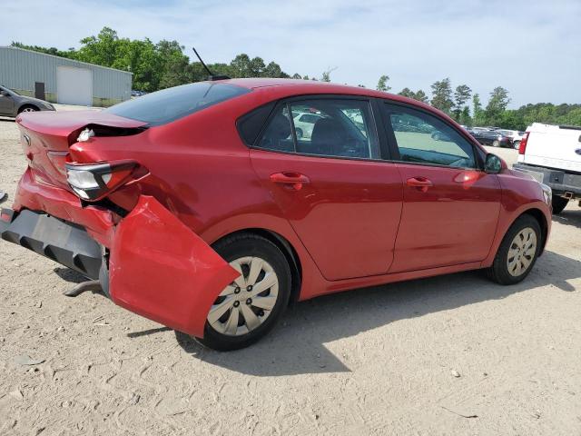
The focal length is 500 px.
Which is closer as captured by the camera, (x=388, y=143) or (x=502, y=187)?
(x=388, y=143)

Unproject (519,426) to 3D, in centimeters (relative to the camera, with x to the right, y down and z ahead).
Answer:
(123, 112, 269)

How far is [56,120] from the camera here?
3.18 metres

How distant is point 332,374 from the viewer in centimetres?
299

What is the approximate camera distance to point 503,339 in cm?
369

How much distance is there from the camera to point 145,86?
3130 inches

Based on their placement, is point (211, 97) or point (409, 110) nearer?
point (211, 97)

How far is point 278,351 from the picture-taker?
3.20 metres

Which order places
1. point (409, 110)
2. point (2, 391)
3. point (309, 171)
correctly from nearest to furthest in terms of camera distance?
point (2, 391) → point (309, 171) → point (409, 110)

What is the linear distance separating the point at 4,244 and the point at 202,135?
2.73m

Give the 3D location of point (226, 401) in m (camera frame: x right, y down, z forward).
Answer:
(-0.34, 0.97, 2.64)

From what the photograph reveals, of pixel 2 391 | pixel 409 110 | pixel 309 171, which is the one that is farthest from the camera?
pixel 409 110

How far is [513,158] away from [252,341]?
22.8m

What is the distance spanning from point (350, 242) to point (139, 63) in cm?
8354

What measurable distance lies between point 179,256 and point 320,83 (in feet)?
5.81

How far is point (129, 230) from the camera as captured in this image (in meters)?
2.65

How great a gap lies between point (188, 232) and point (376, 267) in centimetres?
163

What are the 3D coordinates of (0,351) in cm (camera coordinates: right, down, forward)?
(-166, 77, 287)

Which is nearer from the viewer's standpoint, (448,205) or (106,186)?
(106,186)

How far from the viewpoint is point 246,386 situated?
2791mm

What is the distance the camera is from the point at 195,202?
109 inches

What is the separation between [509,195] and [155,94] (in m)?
3.18

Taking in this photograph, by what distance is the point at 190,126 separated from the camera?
115 inches
